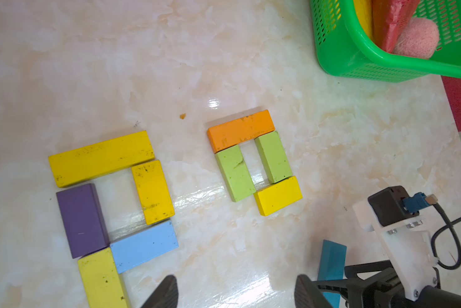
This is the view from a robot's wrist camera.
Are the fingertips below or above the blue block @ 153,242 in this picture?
below
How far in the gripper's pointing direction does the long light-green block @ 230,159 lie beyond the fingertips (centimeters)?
roughly 16.7 centimeters
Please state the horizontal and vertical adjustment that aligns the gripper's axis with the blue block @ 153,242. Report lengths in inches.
3.4 inches to the left, then 2.9 inches down
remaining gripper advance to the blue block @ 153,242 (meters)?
roughly 0.096 meters
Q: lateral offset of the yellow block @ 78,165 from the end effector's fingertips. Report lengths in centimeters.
15.5 centimeters to the left
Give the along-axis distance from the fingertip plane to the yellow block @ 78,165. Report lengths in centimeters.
roughly 11.9 centimeters
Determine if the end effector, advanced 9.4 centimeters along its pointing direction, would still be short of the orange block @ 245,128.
yes
